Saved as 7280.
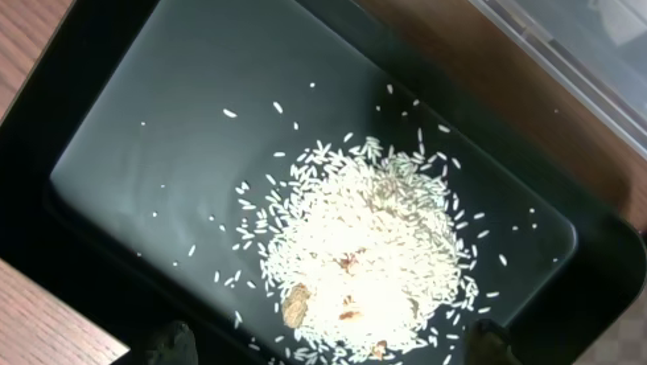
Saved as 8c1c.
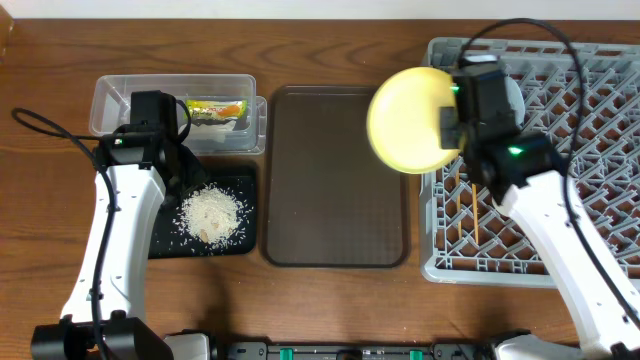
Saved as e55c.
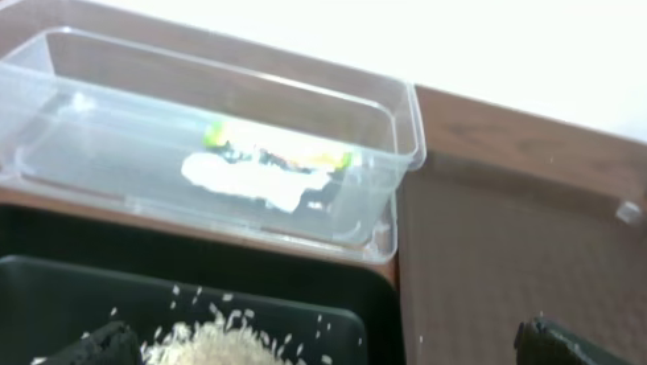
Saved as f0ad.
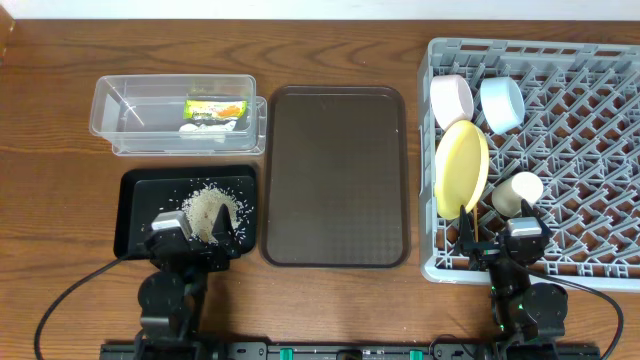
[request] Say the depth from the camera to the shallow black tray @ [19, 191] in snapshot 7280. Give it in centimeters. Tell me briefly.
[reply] The depth is 21.8 cm.
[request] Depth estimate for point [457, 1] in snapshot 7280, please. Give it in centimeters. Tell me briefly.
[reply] About 20.8 cm from the camera.
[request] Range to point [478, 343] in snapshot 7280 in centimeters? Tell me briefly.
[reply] Roughly 8.3 cm.
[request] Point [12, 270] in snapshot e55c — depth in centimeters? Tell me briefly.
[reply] Approximately 26.6 cm.
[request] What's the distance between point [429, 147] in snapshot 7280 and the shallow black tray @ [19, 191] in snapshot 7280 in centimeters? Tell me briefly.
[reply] Around 21.1 cm.
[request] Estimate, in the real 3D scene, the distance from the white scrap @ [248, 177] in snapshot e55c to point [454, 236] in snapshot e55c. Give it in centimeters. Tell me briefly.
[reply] approx 19.4 cm
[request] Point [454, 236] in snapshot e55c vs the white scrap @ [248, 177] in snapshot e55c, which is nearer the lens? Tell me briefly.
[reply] Pretty sure it's the white scrap @ [248, 177] in snapshot e55c.
